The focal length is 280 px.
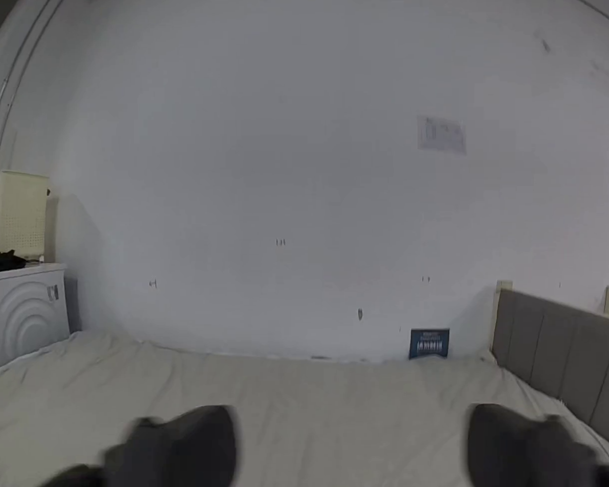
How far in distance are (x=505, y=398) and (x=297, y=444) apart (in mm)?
600

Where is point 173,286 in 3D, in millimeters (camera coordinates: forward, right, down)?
(1246, -618, 183)

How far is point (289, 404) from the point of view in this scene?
0.701 metres

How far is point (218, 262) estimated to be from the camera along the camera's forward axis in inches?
47.84

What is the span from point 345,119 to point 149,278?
1157 mm

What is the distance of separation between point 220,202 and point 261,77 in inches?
24.32

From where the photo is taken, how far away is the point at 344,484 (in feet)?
1.282

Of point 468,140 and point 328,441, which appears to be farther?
point 468,140

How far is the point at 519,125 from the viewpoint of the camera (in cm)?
104.1

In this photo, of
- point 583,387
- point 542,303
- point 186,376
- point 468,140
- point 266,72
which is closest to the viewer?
point 583,387

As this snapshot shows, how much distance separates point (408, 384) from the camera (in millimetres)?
792

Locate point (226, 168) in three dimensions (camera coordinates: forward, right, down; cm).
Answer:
(122.0, -35.1, -33.2)

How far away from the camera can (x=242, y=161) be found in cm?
121.1

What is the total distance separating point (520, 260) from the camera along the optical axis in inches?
40.64

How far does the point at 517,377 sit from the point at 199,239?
137.5cm

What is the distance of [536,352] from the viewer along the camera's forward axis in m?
0.633

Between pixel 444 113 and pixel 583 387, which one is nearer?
pixel 583 387

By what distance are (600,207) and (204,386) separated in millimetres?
2021

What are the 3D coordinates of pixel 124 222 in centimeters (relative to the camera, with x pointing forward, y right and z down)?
(129.8, -92.8, -13.0)

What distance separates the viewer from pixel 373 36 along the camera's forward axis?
1145mm

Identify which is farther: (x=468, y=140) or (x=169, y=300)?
(x=169, y=300)

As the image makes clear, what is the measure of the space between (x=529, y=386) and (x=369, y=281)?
73.0cm

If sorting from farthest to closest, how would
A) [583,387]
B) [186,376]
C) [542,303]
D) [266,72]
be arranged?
[266,72] → [186,376] → [542,303] → [583,387]
